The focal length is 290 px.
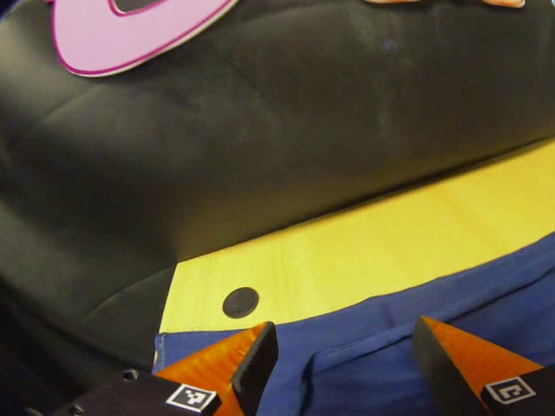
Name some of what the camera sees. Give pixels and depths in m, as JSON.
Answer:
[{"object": "blue jeans", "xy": [526, 302], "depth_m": 0.171}, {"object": "wooden table", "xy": [438, 232], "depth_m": 0.316}]

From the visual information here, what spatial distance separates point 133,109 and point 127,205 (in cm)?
15.6

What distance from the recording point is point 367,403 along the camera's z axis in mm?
168

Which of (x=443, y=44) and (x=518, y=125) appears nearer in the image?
(x=443, y=44)

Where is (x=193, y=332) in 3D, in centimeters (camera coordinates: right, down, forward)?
(-11.3, 17.1, 31.0)

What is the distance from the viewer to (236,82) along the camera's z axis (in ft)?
0.930

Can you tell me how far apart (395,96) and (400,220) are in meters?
0.193

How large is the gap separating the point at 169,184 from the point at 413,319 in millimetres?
339

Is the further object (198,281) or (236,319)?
(198,281)

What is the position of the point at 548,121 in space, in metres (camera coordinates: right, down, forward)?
(0.523, -0.208, 0.337)

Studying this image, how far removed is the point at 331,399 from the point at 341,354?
0.052 meters

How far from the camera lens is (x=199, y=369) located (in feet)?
0.310

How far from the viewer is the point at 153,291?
1.529 ft

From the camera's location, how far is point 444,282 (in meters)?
0.240

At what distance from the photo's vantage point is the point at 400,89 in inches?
11.69

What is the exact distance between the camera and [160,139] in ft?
1.042

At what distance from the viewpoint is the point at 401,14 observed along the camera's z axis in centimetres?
23.6
